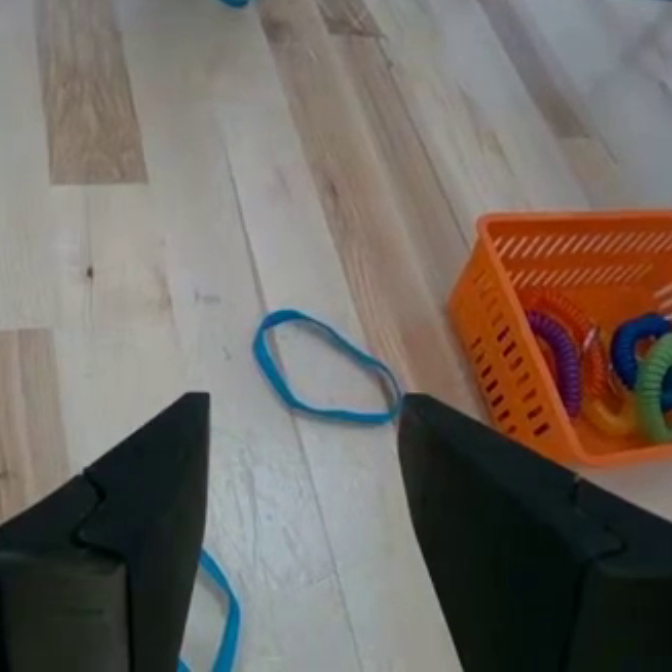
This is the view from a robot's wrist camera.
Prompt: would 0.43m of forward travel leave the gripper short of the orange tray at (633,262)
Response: No.

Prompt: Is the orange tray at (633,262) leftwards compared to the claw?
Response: No.

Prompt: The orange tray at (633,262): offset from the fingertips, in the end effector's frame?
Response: 0.189m to the right, 0.042m down and 0.232m forward.

